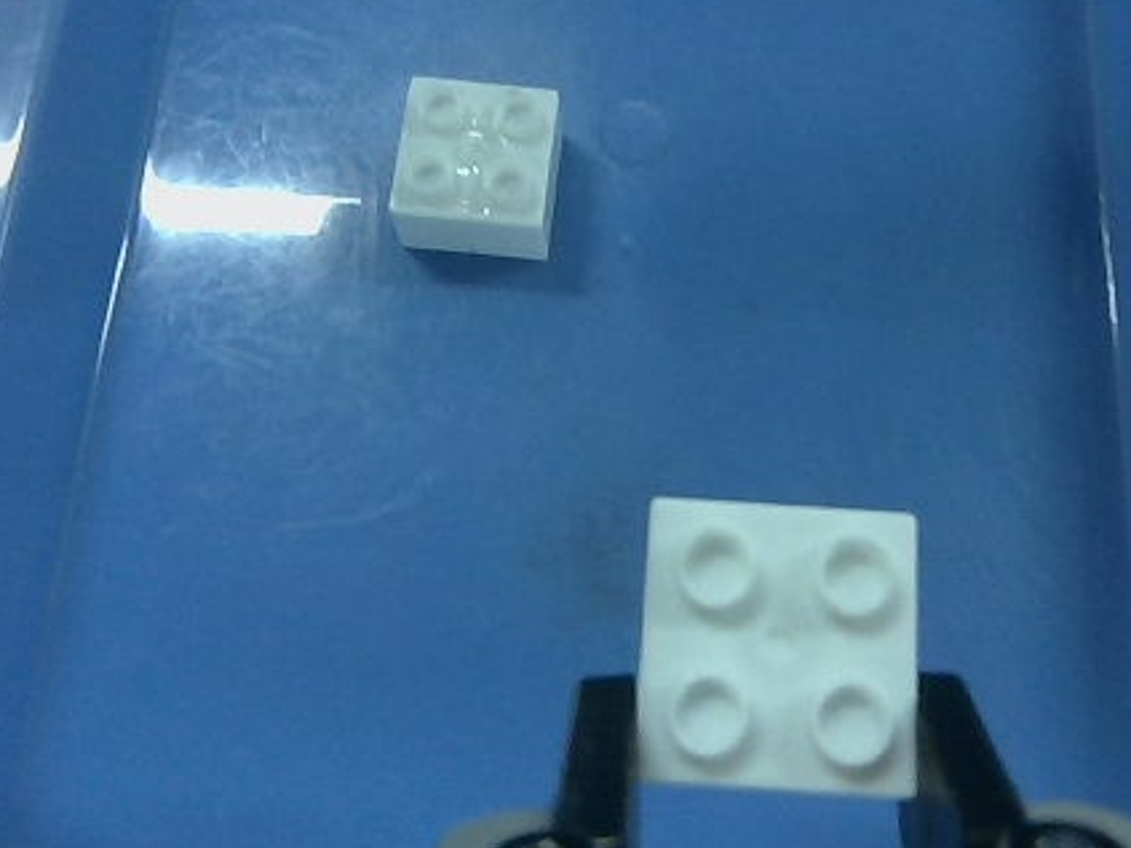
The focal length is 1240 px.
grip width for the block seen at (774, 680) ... 3 cm
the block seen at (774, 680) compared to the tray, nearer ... the block
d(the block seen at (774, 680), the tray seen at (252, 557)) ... 15 cm
